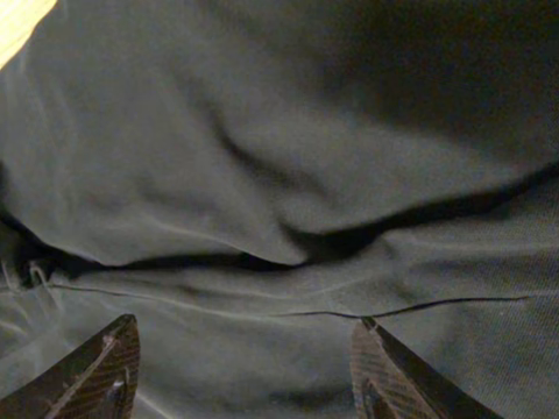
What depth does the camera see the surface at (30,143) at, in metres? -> 0.25 metres
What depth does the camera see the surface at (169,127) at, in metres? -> 0.20 metres
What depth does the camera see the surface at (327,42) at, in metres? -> 0.17 metres
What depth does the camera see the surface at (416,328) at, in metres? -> 0.18 metres
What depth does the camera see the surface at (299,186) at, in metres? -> 0.18 metres
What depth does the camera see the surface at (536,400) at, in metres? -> 0.17 metres
